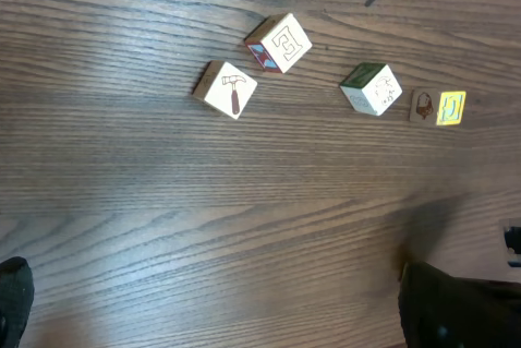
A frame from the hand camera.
Which way should I jog the tool to line it up with the pale block located at (371, 87), left or right?
Options: right | left
Answer: right
Does the lowest block located at (226, 86) lie left or right of the jaws?
Options: right | left
Answer: right
I want to know how far the pale block located at (371, 87) is from the camera.
Options: 278 mm | 130 mm
Answer: 278 mm
How far must the end effector move forward until its tips are level with the lowest block located at (226, 86)?
Options: 88 mm | 315 mm | 595 mm | 166 mm
Answer: 166 mm
